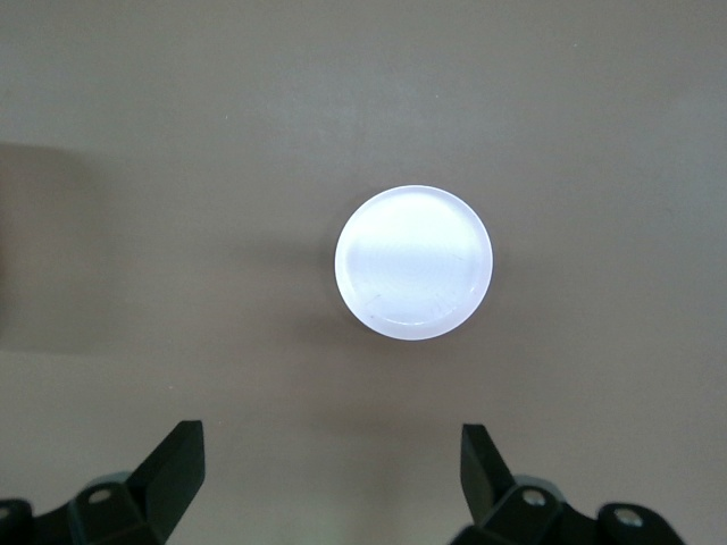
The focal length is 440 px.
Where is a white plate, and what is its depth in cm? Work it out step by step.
Pixel: (415, 249)
Edges: (358, 318), (468, 208)
Size in pixels = √((468 − 358)² + (318 − 208)²) = 156 px
Physical size ≈ 18.4 cm
Distance = focal length × physical size / size in pixels = 440 × 18.4 / 156 = 51.9 cm
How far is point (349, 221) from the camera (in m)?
0.505
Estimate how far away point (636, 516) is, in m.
0.095
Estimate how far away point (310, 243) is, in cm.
52.9
